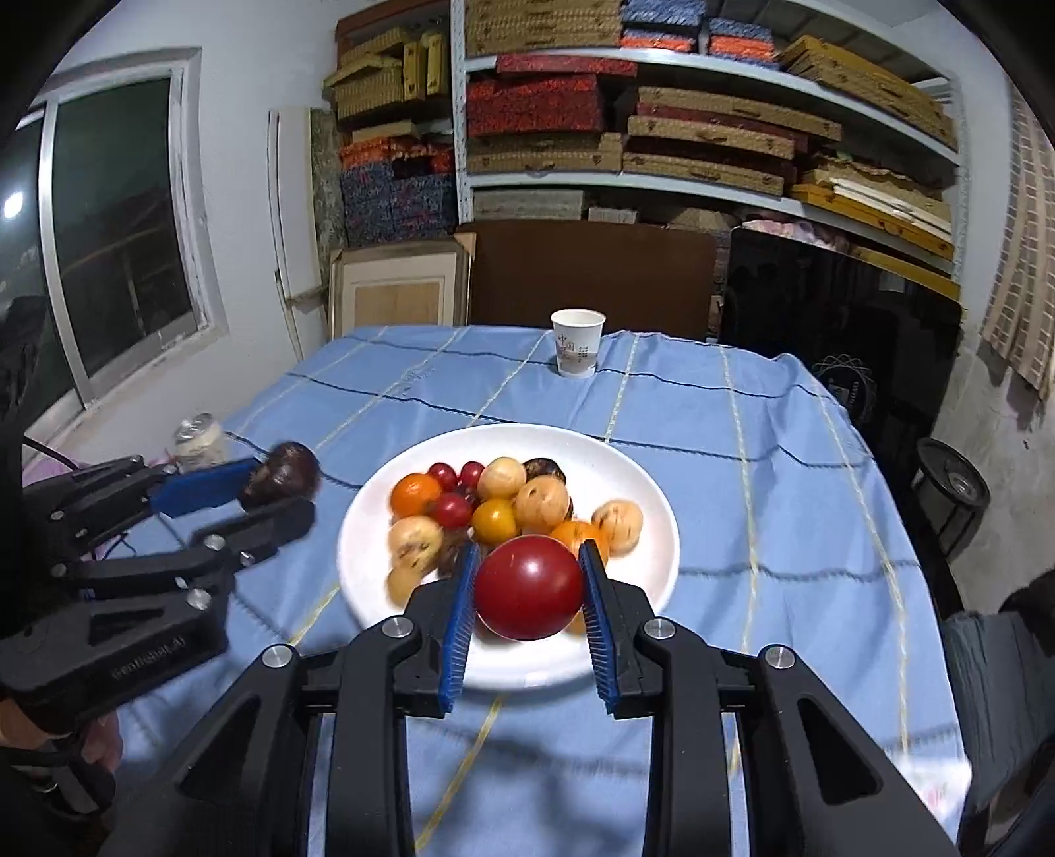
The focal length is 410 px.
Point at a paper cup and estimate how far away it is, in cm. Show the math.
Position in the image: (577, 342)
Endpoints: (554, 340), (600, 345)
Apparent span = √((600 - 554)² + (345 - 340)²) = 46 px
Actual span ≈ 6.2 cm
Distance = focal length · actual span / apparent span = 410 · 6.2 / 46 = 55.3 cm
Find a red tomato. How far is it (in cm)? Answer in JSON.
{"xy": [529, 587], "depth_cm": 10.4}
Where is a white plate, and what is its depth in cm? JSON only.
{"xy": [628, 468], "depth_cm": 34.9}
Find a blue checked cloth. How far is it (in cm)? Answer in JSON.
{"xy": [724, 462], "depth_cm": 40.1}
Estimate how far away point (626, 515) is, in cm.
29.4
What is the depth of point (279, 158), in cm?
101.6
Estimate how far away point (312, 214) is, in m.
1.283
